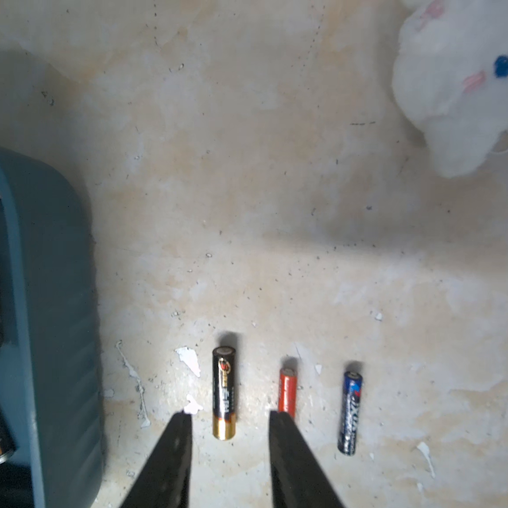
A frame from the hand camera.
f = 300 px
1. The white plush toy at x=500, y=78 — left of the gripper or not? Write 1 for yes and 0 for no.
0
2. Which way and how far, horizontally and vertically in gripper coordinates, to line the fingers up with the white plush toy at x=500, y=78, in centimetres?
In the tool frame, pointing the fingers straight at the white plush toy at x=500, y=78 calls for a shift of 10.2 cm right and 9.5 cm up.
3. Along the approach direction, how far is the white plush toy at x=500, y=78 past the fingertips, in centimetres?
Along the gripper's pointing direction, the white plush toy at x=500, y=78 lies ahead of the fingertips by 6.8 cm.
